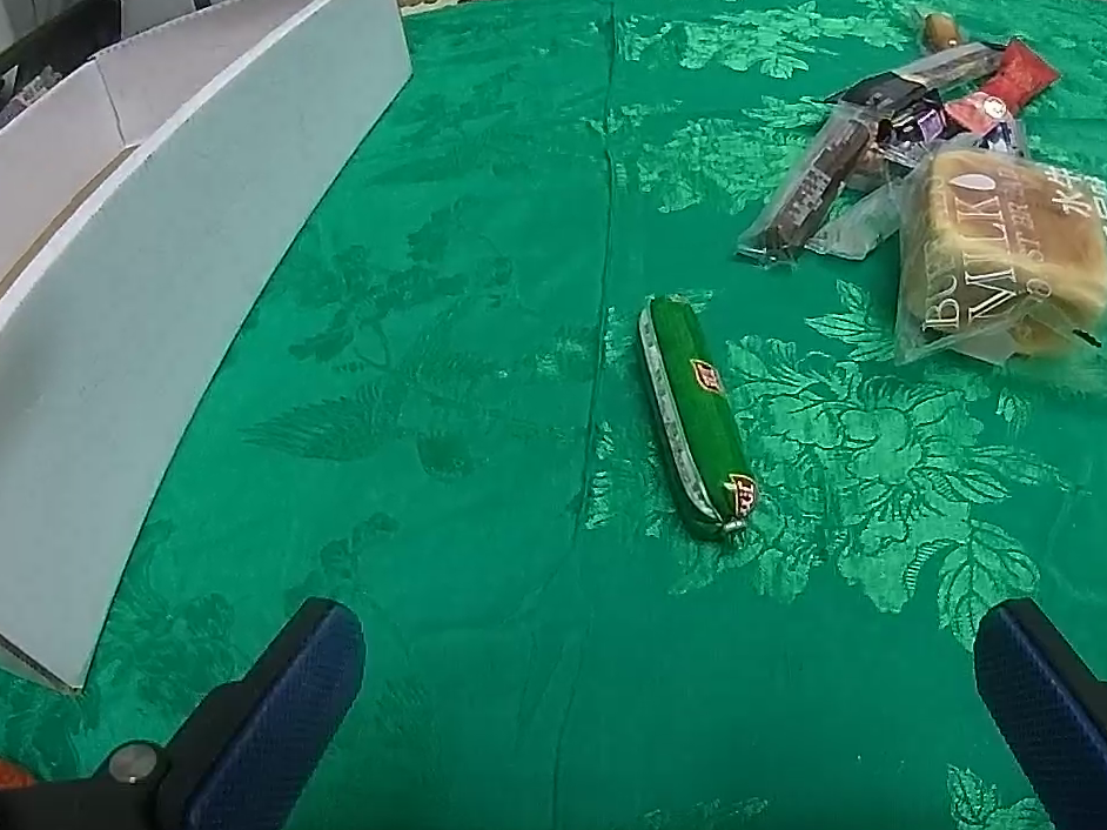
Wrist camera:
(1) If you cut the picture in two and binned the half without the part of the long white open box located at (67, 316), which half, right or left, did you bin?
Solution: right
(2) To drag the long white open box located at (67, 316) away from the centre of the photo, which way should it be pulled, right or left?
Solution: left
